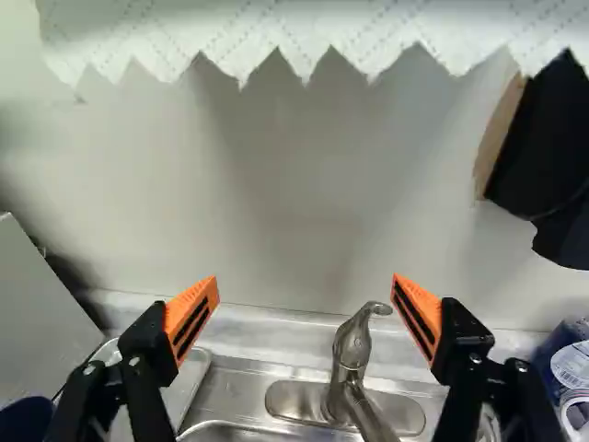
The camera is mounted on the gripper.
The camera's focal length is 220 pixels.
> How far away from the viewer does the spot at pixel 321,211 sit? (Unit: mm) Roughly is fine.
About 304 mm.
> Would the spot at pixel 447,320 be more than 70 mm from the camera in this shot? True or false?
True.
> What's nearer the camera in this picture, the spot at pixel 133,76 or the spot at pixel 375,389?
The spot at pixel 133,76.
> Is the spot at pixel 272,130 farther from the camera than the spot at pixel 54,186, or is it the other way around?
The spot at pixel 54,186.
